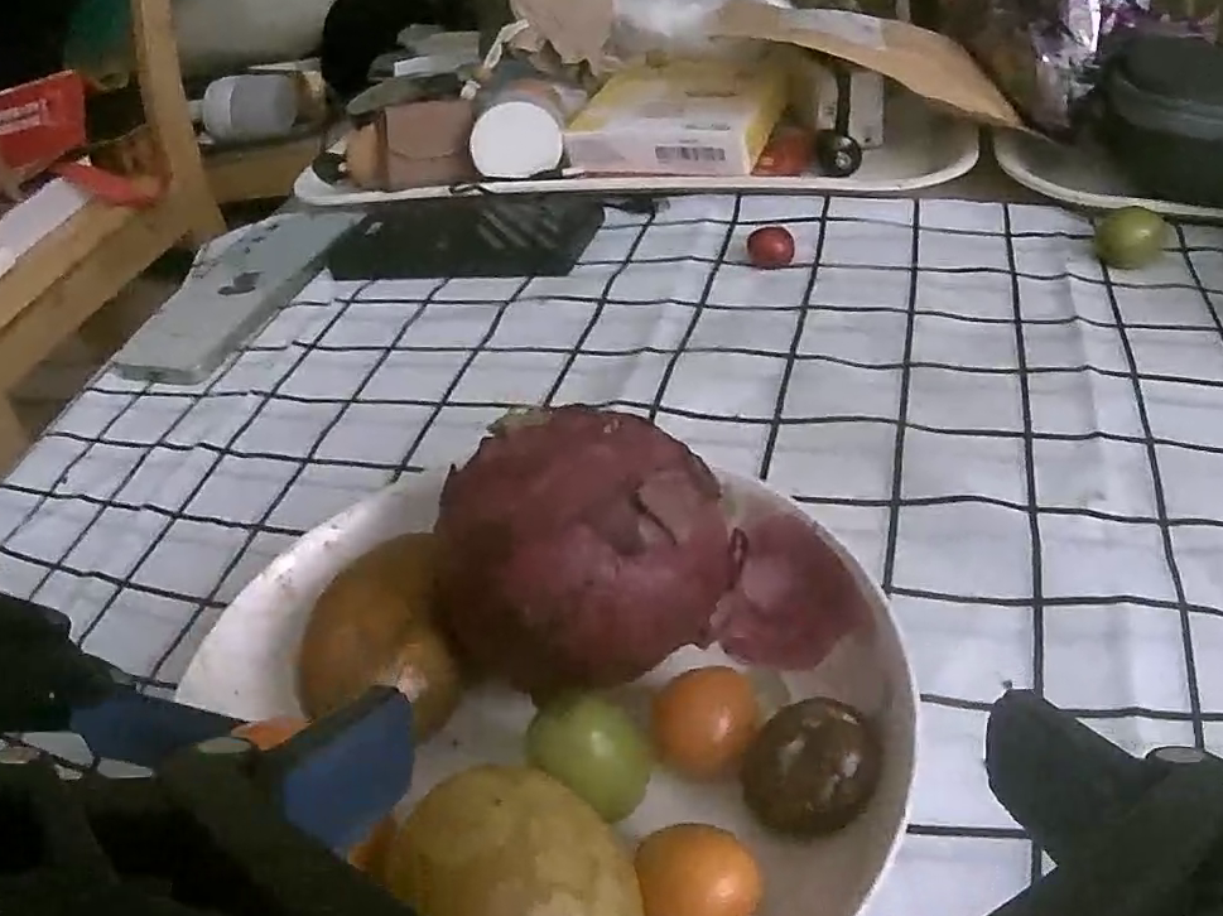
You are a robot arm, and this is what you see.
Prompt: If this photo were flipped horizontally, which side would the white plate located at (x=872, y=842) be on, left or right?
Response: left

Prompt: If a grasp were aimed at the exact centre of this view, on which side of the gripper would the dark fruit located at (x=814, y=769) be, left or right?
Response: right

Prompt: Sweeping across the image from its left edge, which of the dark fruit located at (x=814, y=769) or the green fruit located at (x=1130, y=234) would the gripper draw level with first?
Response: the dark fruit

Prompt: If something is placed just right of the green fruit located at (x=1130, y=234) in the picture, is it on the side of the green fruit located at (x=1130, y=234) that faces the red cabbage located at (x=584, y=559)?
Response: no

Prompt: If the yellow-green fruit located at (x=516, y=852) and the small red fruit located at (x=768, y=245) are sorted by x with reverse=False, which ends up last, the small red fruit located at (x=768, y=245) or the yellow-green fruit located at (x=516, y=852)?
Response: the small red fruit

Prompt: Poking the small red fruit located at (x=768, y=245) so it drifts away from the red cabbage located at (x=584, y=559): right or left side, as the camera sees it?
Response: left

